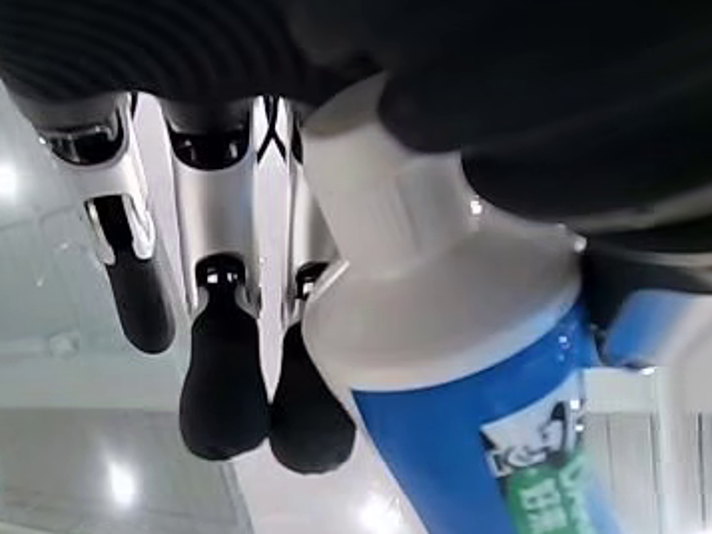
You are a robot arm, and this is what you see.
(1) Where along the depth axis is the surface at column 46, row 16, counting from the camera? Tell me briefly.
Solution: It's about 7.1 cm away.
(2) Of the surface at column 577, row 48 and the surface at column 399, row 224, is the latter farther from the camera?
Solution: Yes.
(3) What depth does the camera see the surface at column 344, row 104 at? Tell me briefly.
Solution: 7.7 cm or so.
(4) camera to the surface at column 363, row 164 distance pls
Tell me briefly.
Solution: Looks like 8.0 cm.
